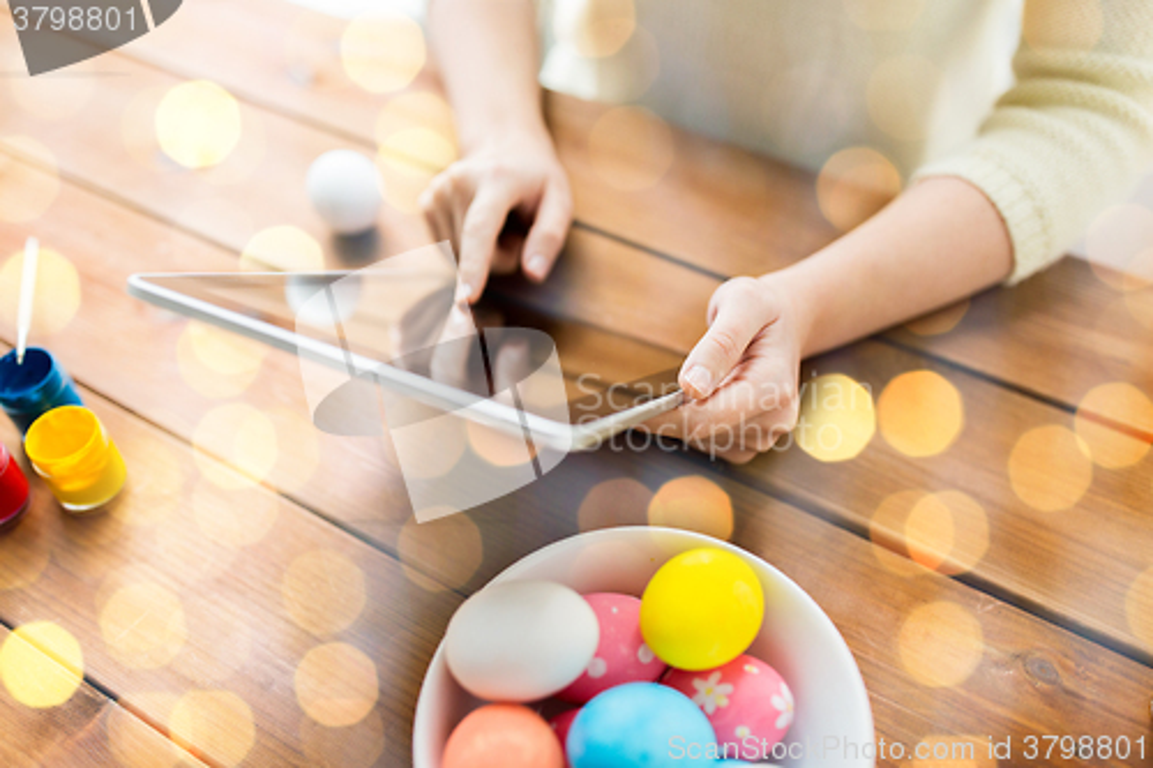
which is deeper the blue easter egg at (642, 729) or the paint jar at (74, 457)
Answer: Between the paint jar at (74, 457) and the blue easter egg at (642, 729), the one that lies farther from the camera is the paint jar.
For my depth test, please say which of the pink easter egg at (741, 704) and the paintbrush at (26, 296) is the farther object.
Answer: Between the pink easter egg at (741, 704) and the paintbrush at (26, 296), the one lying at greater depth is the paintbrush.
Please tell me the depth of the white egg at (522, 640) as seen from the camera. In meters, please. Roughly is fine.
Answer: The white egg at (522, 640) sits 0.31 m from the camera.
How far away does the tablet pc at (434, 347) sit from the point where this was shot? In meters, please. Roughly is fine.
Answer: The distance from the camera to the tablet pc at (434, 347) is 0.41 m.
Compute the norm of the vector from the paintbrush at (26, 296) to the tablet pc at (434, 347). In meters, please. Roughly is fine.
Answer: The 3D distance between the paintbrush at (26, 296) and the tablet pc at (434, 347) comes to 0.23 m.
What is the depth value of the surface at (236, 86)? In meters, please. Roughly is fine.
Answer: The surface at (236, 86) sits 0.57 m from the camera.
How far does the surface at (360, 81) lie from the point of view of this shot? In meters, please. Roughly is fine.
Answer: The camera is separated from the surface at (360, 81) by 0.57 m.
